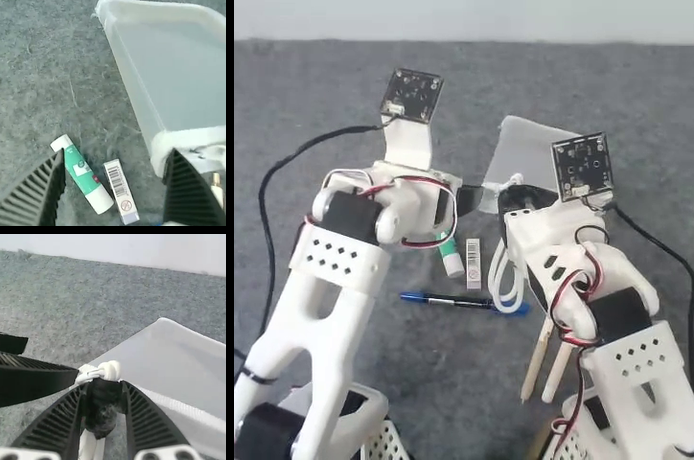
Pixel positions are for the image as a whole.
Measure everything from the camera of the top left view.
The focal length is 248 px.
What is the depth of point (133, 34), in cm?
29.2
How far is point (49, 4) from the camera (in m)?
0.284
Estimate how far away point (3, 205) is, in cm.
8.9
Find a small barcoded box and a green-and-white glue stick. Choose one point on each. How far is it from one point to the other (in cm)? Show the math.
Small barcoded box: at (120, 185), depth ≈ 24.1 cm
Green-and-white glue stick: at (82, 173), depth ≈ 23.7 cm
Offset across the image ≈ 3.9 cm
Depth offset = 24.1 − 23.7 = 0.4 cm
Total distance = √(offset across the image² + depth offset²) = √(3.9² + 0.4²) = 3.9 cm
